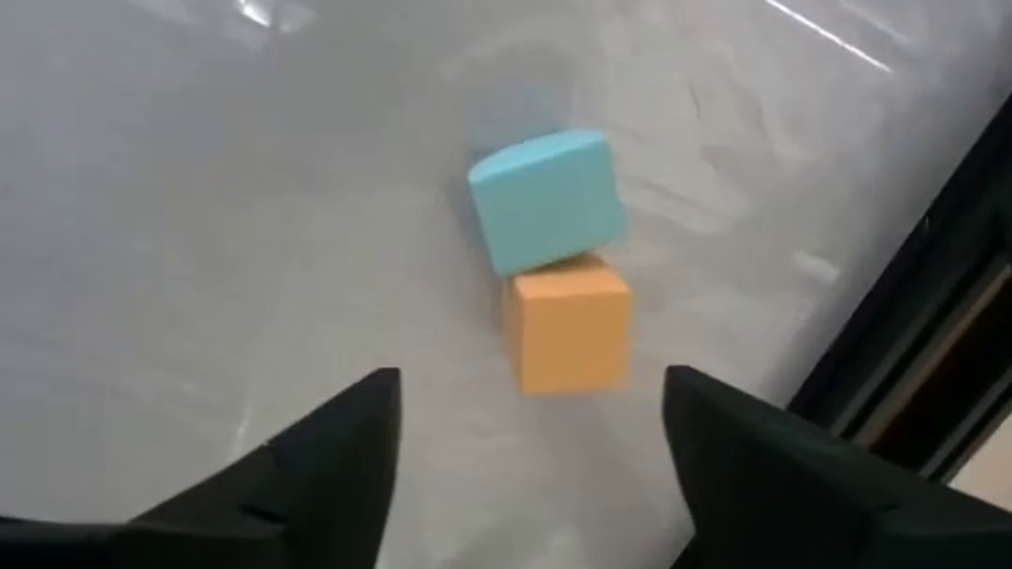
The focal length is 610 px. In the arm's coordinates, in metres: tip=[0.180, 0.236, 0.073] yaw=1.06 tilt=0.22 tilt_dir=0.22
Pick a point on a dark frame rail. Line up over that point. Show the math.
Dark frame rail: pixel (942, 319)
Spot straight below the gripper: (495, 248)
Offset right in the picture ~ 0.153 m
Offset up in the picture ~ -0.037 m
Picture right, in the arm's axes = (cos(yaw), sin(yaw)) = (cos(1.06), sin(1.06)) = (0.489, 0.872)
Picture up, in the arm's axes = (-sin(yaw), cos(yaw)) = (-0.872, 0.489)
Move = offset right * picture right + offset up * picture up = 0.153 * (0.489, 0.872) + (-0.037) * (-0.872, 0.489) = (0.107, 0.115) m
Target = tip + move = (0.180, 0.236) + (0.107, 0.115) = (0.287, 0.351) m
Length of the move = sqrt(0.107**2 + 0.115**2) = 0.157 m
Already lined up (within 0.02 m)? 0.157 >= 0.02, so no
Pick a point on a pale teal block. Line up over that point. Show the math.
Pale teal block: pixel (547, 193)
Spot straight below the gripper: (495, 248)
Offset right in the picture ~ 0.014 m
Offset up in the picture ~ 0.014 m
Picture right, in the arm's axes = (cos(yaw), sin(yaw)) = (cos(1.06), sin(1.06)) = (0.489, 0.872)
Picture up, in the arm's axes = (-sin(yaw), cos(yaw)) = (-0.872, 0.489)
Move = offset right * picture right + offset up * picture up = 0.014 * (0.489, 0.872) + 0.014 * (-0.872, 0.489) = (-0.005, 0.019) m
Target = tip + move = (0.180, 0.236) + (-0.005, 0.019) = (0.175, 0.255) m
Length of the move = sqrt((-0.005)**2 + 0.019**2) = 0.01965 m
Already lined up (within 0.02 m)? 0.01965 < 0.02, so yes
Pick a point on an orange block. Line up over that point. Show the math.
Orange block: pixel (571, 331)
Spot straight below the gripper: (495, 248)
Offset right in the picture ~ 0.019 m
Offset up in the picture ~ -0.020 m
Picture right, in the arm's axes = (cos(yaw), sin(yaw)) = (cos(1.06), sin(1.06)) = (0.489, 0.872)
Picture up, in the arm's axes = (-sin(yaw), cos(yaw)) = (-0.872, 0.489)
Move = offset right * picture right + offset up * picture up = 0.019 * (0.489, 0.872) + (-0.020) * (-0.872, 0.489) = (0.027, 0.007) m
Target = tip + move = (0.180, 0.236) + (0.027, 0.007) = (0.207, 0.243) m
Length of the move = sqrt(0.027**2 + 0.007**2) = 0.028 m
Already lined up (within 0.02 m)? 0.028 >= 0.02, so no
